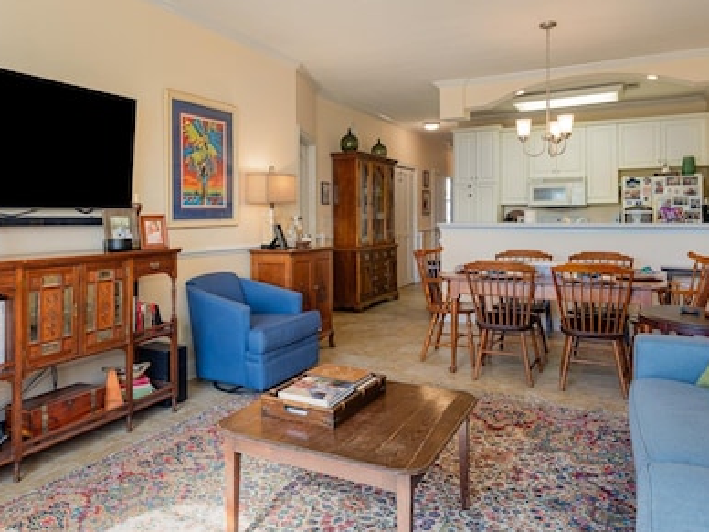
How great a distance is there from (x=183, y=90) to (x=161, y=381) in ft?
6.87

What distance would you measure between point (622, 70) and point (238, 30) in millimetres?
3676

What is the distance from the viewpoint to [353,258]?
22.2 ft

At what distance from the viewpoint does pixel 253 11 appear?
378 cm

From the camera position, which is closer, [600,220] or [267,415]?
[267,415]

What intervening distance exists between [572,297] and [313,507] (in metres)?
2.44

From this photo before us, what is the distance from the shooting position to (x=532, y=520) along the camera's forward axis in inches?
87.3

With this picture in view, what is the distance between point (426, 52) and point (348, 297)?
324 cm

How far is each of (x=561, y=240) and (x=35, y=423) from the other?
4.81 meters

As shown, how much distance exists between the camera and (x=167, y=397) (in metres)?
3.33

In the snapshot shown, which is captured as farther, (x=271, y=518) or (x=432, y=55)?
(x=432, y=55)

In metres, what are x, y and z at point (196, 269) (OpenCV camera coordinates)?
(-1.23, 0.02, 4.09)

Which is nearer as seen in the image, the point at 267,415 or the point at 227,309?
the point at 267,415

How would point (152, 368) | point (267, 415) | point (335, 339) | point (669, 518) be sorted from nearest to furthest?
point (669, 518) → point (267, 415) → point (152, 368) → point (335, 339)

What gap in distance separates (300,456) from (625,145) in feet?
22.1

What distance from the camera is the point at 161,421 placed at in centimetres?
319

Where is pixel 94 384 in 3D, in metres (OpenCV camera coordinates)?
(-1.51, 0.67, 3.08)

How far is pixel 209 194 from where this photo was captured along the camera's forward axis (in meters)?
4.16

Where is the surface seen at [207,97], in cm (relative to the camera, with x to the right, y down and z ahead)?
(-118, -135, 407)

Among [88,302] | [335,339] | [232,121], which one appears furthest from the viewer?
[335,339]

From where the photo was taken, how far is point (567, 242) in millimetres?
5515

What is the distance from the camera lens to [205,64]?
4.03m

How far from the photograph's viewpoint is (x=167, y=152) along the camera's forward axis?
3.72 metres
